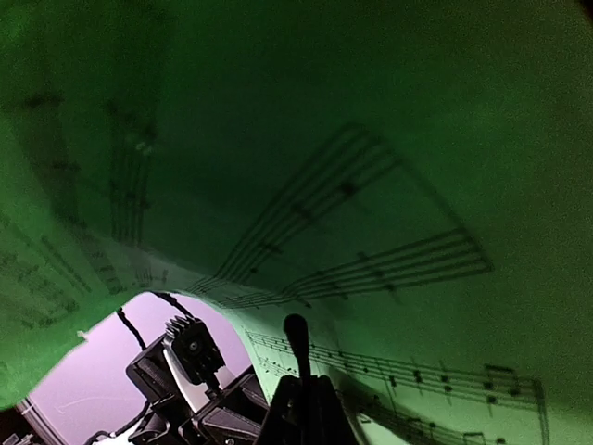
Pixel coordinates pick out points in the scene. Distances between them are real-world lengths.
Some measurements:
The distance of the point at x=68, y=367 from the point at x=71, y=423 is about 14.6 centimetres.
Comparing the point at x=242, y=410 and the point at x=95, y=418, the smaller distance from the camera belongs to the point at x=242, y=410.
Measured from the camera, the point at x=150, y=419 is 28.8 centimetres away.
